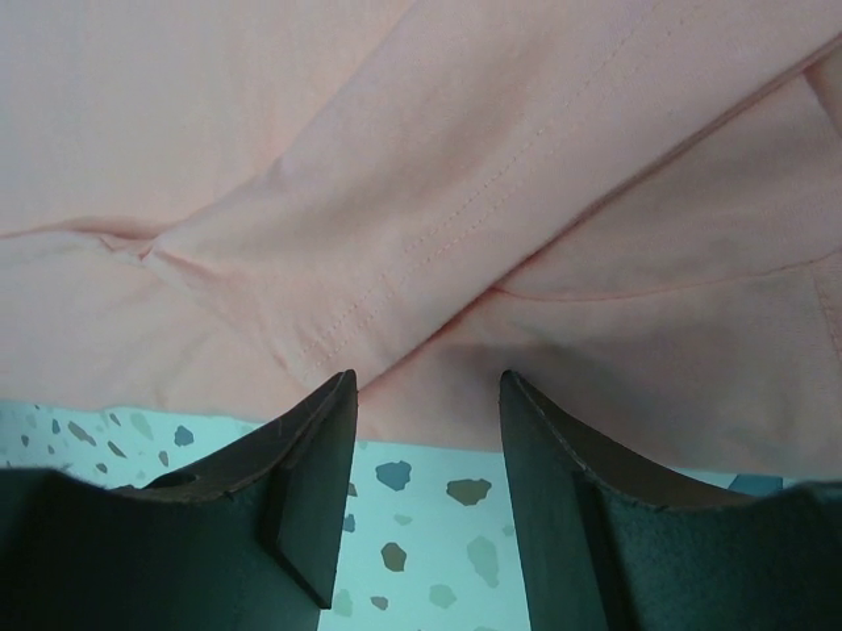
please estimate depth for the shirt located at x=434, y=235 162 millimetres
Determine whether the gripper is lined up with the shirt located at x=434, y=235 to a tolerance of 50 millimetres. yes
